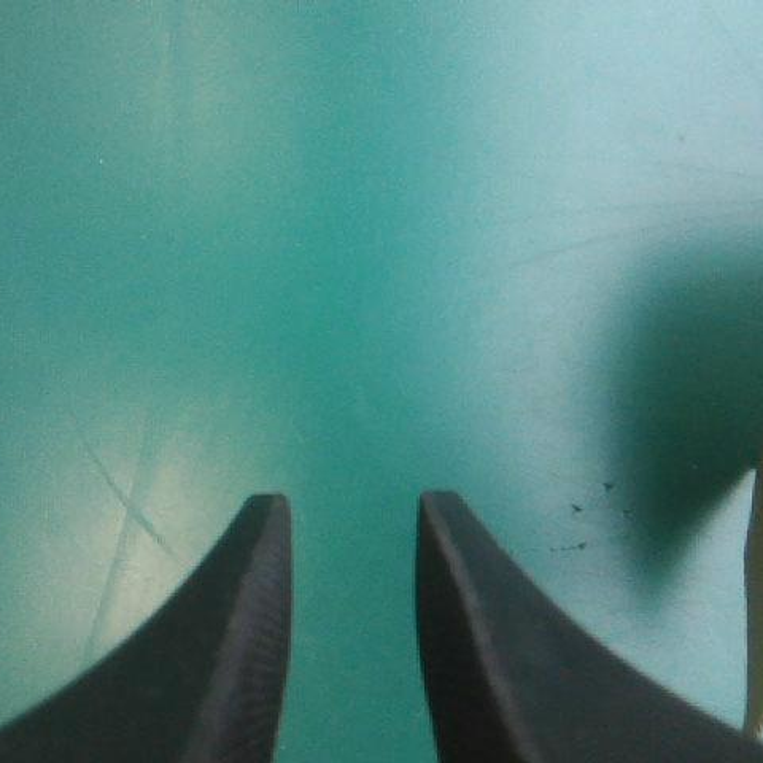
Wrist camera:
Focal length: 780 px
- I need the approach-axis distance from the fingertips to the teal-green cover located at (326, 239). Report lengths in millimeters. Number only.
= 182
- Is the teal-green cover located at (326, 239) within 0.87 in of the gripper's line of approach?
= Yes
